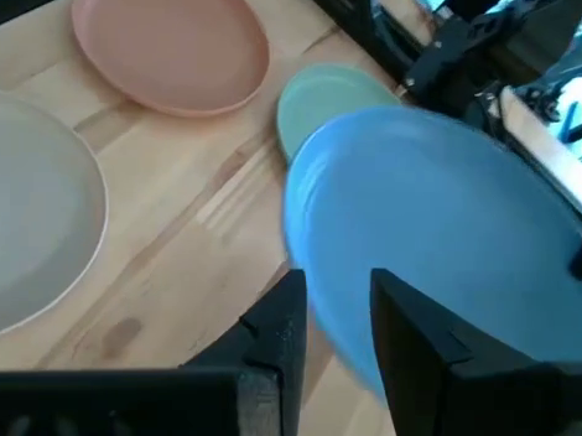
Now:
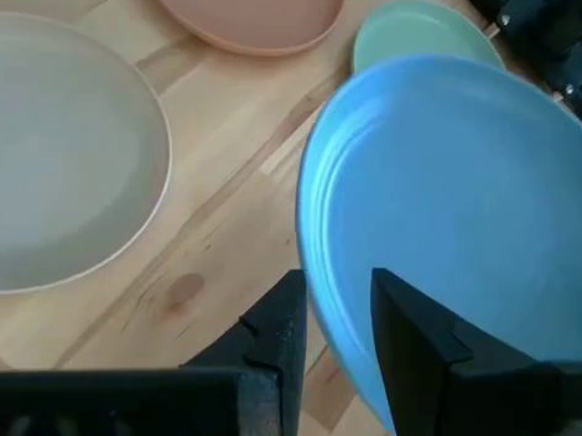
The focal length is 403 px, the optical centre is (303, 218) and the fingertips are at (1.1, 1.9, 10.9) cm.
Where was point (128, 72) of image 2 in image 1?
[65, 135]
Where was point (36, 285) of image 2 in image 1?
out of view
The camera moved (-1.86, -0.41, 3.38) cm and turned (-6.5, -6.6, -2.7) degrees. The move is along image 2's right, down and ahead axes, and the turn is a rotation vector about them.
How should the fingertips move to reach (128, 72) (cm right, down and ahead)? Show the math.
Same point in image 1: (65, 135)
Lens distortion: small
Corrected for the turn = (65, 135) rotated by (6.5, 6.6, 2.7) degrees = (123, 82)
Parallax in y = 82 - 72 = 10 px
Pixels from centre = 82 - 218 = -136 px
Depth = (focal length · move down - pixels from centre · move ahead) / parallax = (403 · (-0.41) - (-136) · 3.38) / 10 = (-165.23 - (-459.68)) / 10 = 294.45 / 10 = 29.4 cm
Right of the camera = (x - centre x) · depth / focal length = (128 - 303) · 29.4 / 403 = -12.8 cm
Down from the camera = (y - centre y) · depth / focal length = (72 - 218) · 29.4 / 403 = -10.7 cm
From the fingertips = (right, down, depth) - fingertips = (-12.8, -10.7, 29.4) - (1.1, 1.9, 10.9) = (-13.9, -12.6, 18.5) cm
Between the fingers? no
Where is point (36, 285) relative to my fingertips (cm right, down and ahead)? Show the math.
Same point in image 1: out of view, so can't triangulate
Depth by eye ≈ 24.0 cm
Right of the camera ≈ -16.1 cm
Down from the camera ≈ 4.0 cm
From the fingertips = (right, down, depth) - fingertips = (-16.1, 4.0, 24.0) - (1.1, 1.9, 10.9) = (-17.2, 2.1, 13.1) cm
Between the fingers? no
